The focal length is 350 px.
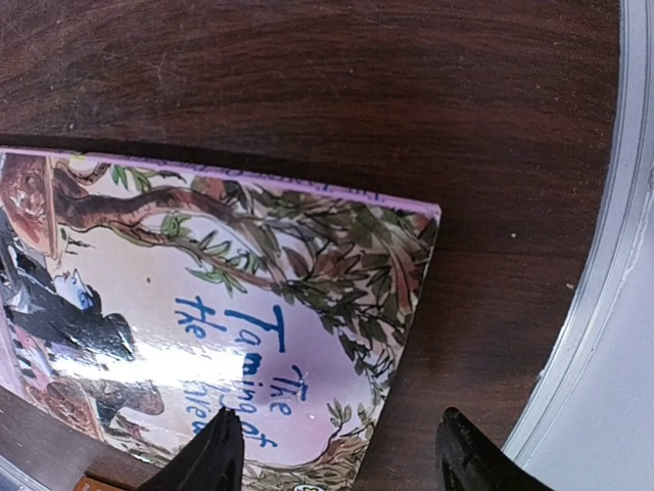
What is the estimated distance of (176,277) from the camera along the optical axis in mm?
89

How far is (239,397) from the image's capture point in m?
0.10

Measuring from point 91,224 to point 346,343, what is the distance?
8.3 cm

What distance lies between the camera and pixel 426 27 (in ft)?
0.21

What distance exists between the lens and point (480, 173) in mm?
75

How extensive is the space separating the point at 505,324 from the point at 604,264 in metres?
0.04

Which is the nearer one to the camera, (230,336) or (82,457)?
(230,336)

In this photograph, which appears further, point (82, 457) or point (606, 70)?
point (82, 457)

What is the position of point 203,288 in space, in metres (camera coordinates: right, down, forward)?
(-0.035, 0.012, 0.089)

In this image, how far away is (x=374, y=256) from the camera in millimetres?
81

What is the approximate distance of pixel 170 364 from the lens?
9.9cm

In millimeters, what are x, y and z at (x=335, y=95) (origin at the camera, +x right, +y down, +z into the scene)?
(1, -33, 73)

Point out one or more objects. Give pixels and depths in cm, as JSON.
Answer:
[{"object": "glossy pink paperback", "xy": [255, 308], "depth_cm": 8.9}]

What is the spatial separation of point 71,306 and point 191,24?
100 mm

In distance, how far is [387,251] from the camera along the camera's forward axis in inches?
3.14

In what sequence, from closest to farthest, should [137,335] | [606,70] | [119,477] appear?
[606,70] < [137,335] < [119,477]

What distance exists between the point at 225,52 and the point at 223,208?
0.125 feet

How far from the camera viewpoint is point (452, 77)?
68 millimetres
